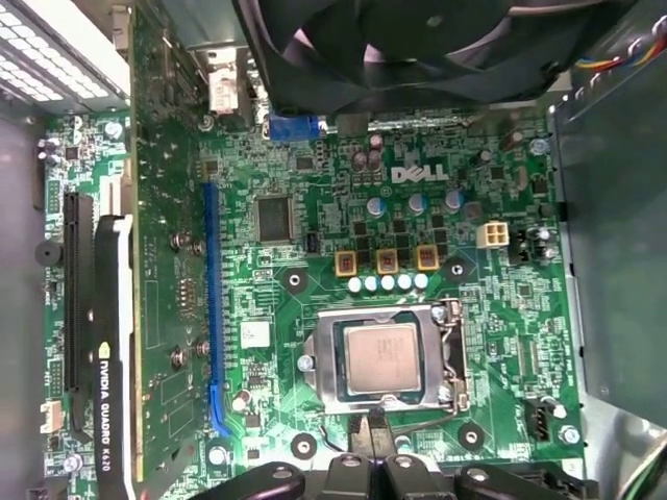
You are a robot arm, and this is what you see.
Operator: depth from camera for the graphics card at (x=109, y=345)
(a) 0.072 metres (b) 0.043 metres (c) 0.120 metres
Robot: (c) 0.120 metres
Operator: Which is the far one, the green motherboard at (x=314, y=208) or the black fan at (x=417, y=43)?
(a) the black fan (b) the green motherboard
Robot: (b) the green motherboard
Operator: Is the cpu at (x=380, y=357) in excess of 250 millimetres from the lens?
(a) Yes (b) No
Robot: (b) No
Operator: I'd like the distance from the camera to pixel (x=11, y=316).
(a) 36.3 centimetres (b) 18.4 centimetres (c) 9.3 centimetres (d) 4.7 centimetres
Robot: (b) 18.4 centimetres
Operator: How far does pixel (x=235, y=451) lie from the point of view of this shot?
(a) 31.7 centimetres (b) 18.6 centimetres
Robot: (b) 18.6 centimetres
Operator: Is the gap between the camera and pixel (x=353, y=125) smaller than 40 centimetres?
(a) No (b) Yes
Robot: (b) Yes
